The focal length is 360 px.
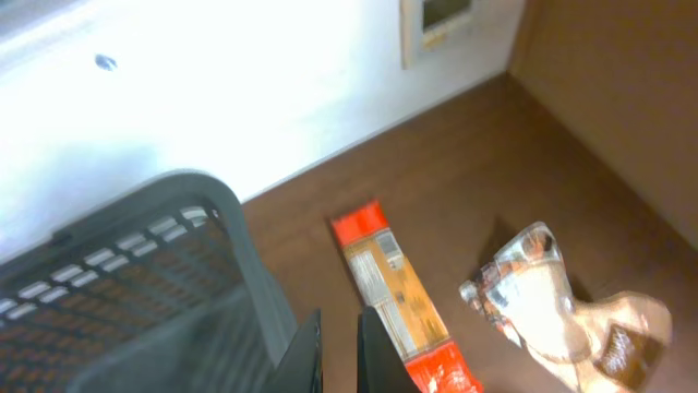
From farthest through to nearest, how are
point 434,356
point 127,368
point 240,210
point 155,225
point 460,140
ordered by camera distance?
point 460,140
point 127,368
point 434,356
point 155,225
point 240,210

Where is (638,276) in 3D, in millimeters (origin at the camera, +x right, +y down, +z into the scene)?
(411, 114, 492)

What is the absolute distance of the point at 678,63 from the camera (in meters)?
0.42

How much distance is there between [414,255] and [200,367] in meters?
0.35

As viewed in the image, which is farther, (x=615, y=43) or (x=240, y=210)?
(x=615, y=43)

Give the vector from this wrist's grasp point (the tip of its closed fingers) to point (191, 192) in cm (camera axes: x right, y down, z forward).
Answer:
(-14.9, -3.8, 24.7)

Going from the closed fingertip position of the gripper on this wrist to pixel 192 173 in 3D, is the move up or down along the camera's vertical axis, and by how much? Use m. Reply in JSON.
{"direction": "up", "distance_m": 0.057}

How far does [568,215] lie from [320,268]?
39.7 centimetres

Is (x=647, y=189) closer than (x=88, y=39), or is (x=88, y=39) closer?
(x=88, y=39)

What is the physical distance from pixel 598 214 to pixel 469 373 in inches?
12.36

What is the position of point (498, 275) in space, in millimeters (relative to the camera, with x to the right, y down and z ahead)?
(215, 113, 497)

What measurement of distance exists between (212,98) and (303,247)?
0.27m

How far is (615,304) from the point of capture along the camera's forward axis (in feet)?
1.42

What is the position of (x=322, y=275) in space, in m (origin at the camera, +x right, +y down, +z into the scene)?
(-0.038, 0.127, 0.562)

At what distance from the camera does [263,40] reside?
0.41 meters

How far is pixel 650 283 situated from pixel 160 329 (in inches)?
27.88

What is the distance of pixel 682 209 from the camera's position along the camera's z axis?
496 mm

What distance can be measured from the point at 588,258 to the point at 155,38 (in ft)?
2.04

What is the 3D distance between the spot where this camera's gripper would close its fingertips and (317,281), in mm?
478

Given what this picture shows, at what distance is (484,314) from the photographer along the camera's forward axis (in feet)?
1.63

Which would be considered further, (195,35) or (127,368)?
(127,368)

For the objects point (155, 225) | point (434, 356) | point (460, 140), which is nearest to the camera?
point (155, 225)

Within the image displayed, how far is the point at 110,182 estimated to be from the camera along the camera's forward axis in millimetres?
477

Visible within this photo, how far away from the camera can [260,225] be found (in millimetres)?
620

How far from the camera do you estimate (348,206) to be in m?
0.61

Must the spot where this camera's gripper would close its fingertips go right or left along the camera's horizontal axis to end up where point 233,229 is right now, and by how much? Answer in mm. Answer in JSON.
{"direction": "left", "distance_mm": 100}

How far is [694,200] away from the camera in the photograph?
1.556ft
